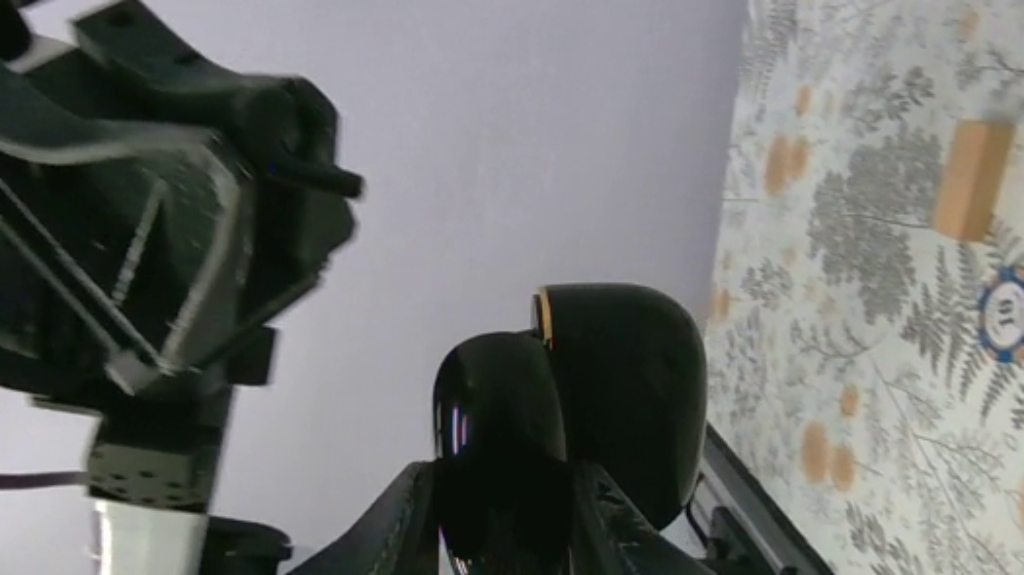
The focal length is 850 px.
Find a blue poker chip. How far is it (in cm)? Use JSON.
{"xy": [1015, 293], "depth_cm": 34.2}
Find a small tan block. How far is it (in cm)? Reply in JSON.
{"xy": [980, 147], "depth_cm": 35.8}
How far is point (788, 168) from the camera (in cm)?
59.3
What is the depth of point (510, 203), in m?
0.83
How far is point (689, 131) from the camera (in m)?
0.81
